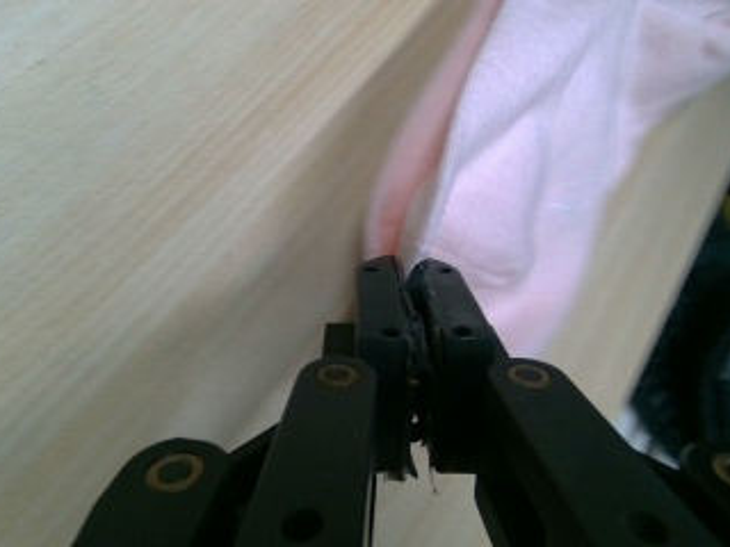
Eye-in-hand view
Query: Is the point at x=325, y=265 out past 20 centimetres from the camera? Return a boolean.
Result: false
Query: Is the point at x=101, y=347 out past 21 centimetres from the camera? Return a boolean.
Result: false
Query: Is the point at x=614, y=331 out past 14 centimetres from the camera? Return a boolean.
Result: true
Query: Is the point at x=197, y=33 out past 6 centimetres from the camera? Return a boolean.
Result: true
Query: Is the point at x=96, y=217 out past 20 centimetres from the camera? Return a boolean.
Result: false
